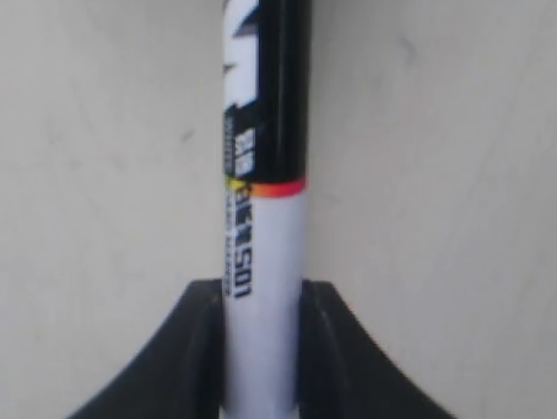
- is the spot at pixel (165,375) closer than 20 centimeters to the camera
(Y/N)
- Y
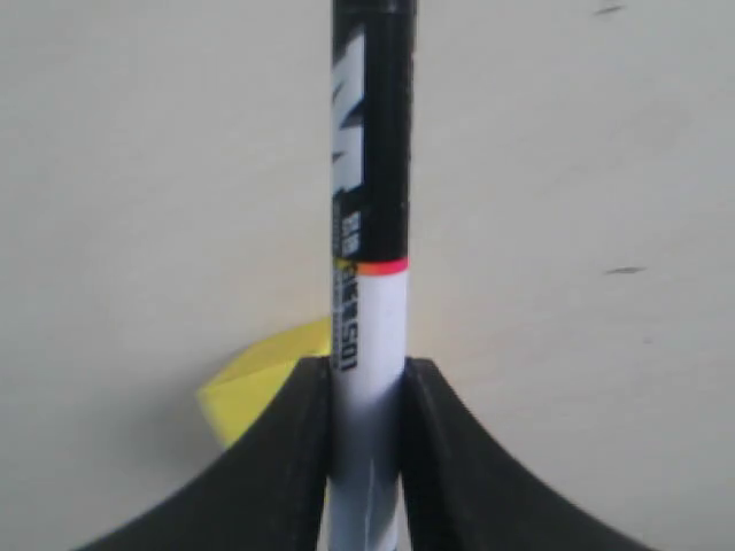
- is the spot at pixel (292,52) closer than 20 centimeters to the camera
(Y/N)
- N
